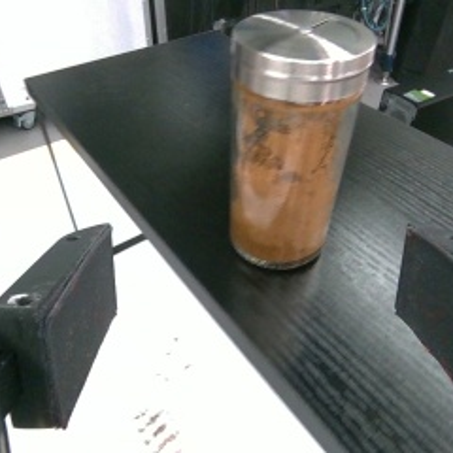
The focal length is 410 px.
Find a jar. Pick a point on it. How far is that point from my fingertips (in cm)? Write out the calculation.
Where the fingertips would meet: at (250, 257), depth ≈ 11.2 cm
Jar: at (299, 136), depth ≈ 14.2 cm
Forward = object depth - fingertip depth = 14.2 - 11.2 = 3.0 cm
Right of the fingertips ≈ 1.9 cm
Down from the fingertips ≈ -4.0 cm
Distance = √(forward² + right² + down²) = √(3.0² + 1.9² + (-4.0)²) = 5.3 cm
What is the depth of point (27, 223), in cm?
53.0
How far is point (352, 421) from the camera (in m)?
0.14
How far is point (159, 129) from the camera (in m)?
0.28
